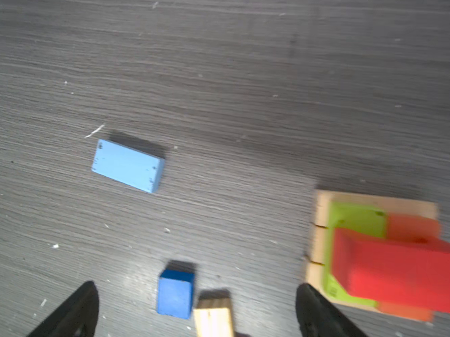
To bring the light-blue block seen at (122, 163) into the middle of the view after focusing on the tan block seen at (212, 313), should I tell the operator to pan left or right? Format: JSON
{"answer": "left"}
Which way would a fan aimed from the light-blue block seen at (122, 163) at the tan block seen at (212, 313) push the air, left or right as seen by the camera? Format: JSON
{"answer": "right"}
